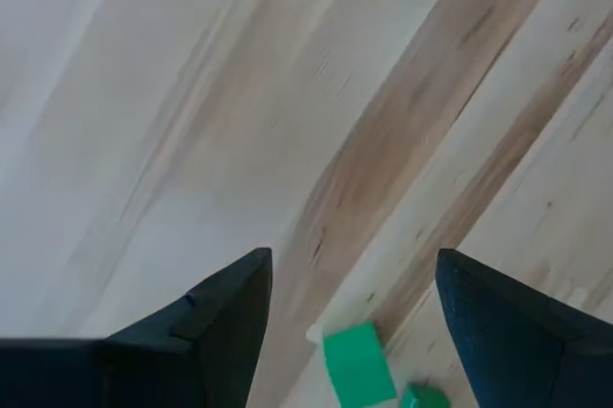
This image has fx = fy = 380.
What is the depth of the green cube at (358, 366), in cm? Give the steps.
Actual size ≈ 3.0 cm
Edge pixels: (329, 376), (385, 358)
Size in the image = √((385 - 329)² + (376 - 358)²) = 59 px
Depth = focal length × actual size / size in the image = 380 × 3.0 / 59 = 19.3 cm
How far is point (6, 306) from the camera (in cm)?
20.6
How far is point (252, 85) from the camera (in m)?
0.19
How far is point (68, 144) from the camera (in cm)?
19.2
